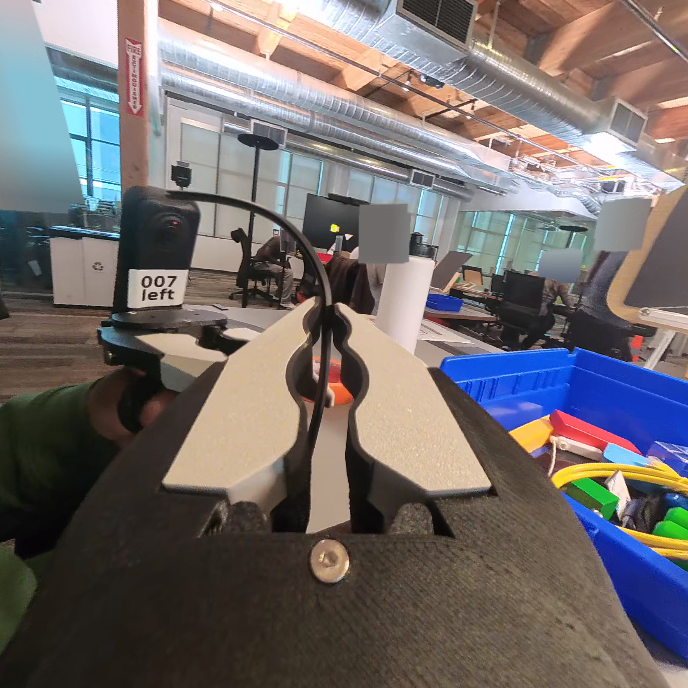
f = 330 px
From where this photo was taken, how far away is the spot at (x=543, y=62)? around 344.7 cm
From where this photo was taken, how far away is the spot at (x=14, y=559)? around 20.5 cm
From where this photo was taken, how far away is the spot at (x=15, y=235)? around 343.6 cm
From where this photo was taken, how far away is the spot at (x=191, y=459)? around 6.9 cm
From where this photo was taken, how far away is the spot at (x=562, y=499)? around 6.6 cm
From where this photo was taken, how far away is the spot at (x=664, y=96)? around 362.0 cm
